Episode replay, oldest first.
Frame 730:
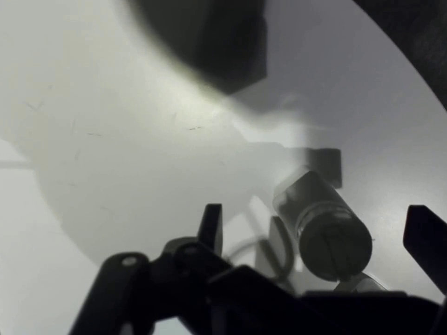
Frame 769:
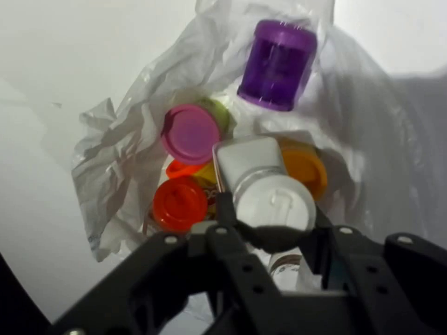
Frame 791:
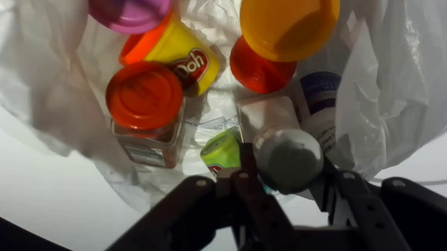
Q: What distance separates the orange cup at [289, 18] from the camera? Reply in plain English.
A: 0.148 metres or so.
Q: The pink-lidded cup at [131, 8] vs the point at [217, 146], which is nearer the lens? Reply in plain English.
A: Pretty sure it's the pink-lidded cup at [131, 8].
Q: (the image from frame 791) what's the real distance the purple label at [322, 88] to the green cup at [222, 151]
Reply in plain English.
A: I get 0.090 metres.
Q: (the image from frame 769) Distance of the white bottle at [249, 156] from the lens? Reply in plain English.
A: Somewhere near 0.176 metres.
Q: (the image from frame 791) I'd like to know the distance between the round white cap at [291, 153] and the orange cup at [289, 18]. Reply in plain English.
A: They're about 0.070 metres apart.
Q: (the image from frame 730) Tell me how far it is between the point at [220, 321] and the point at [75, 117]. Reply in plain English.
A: Best guess: 0.238 metres.
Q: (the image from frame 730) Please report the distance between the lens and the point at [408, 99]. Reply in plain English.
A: Estimated at 0.240 metres.
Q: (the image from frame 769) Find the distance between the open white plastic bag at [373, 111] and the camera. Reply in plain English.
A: 0.279 metres from the camera.
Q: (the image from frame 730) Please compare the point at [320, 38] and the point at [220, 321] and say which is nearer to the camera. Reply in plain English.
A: The nearer one is the point at [220, 321].
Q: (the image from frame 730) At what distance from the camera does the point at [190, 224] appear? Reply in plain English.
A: Around 0.275 metres.
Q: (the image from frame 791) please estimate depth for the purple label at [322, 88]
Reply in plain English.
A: 0.190 metres, roughly.
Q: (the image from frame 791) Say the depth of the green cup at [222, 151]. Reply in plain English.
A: 0.229 metres or so.
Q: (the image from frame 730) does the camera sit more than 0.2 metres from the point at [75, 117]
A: yes
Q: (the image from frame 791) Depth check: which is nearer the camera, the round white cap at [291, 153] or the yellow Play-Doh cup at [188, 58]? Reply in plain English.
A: The round white cap is closest.
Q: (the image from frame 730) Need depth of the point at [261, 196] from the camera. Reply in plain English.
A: It's roughly 0.263 metres from the lens.
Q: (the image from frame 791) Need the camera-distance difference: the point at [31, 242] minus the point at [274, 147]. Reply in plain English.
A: About 0.308 metres.
